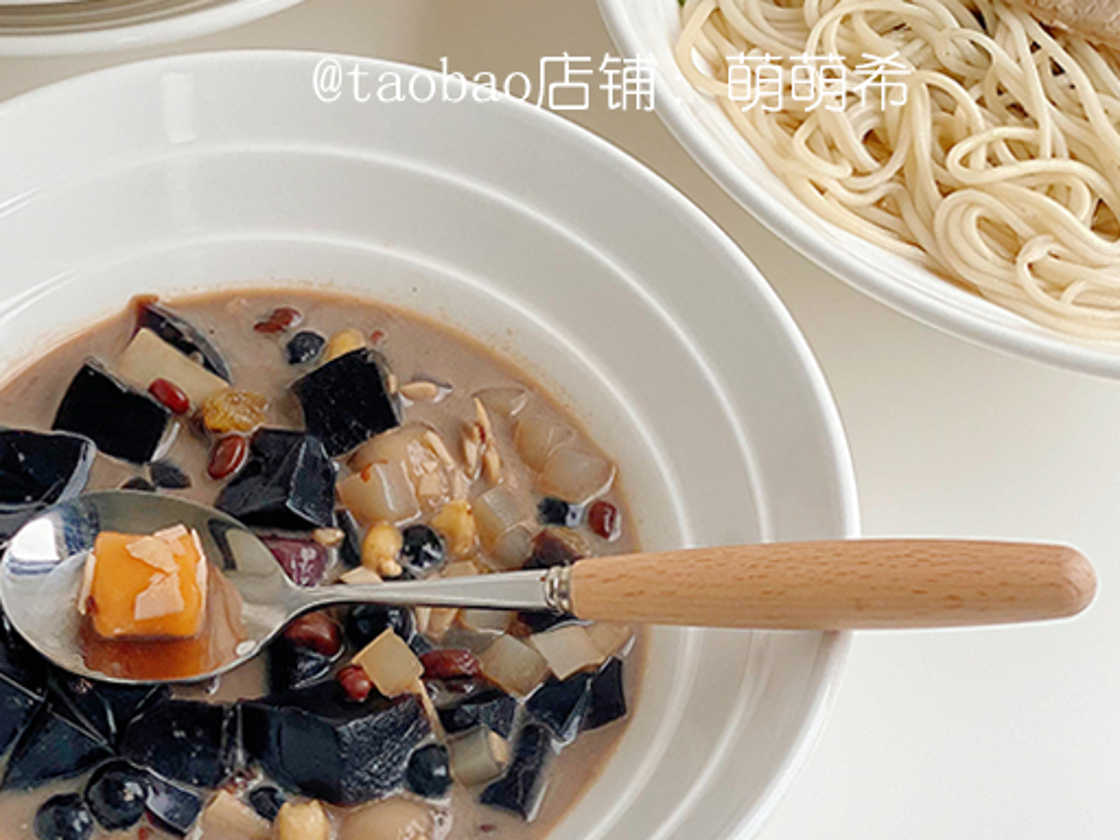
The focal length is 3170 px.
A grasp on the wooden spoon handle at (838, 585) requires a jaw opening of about 0.013 meters.
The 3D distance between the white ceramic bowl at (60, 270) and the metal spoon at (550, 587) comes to 0.122 meters.
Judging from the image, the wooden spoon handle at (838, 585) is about 0.086 meters long.
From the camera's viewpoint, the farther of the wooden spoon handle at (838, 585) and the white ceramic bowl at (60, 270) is the white ceramic bowl.
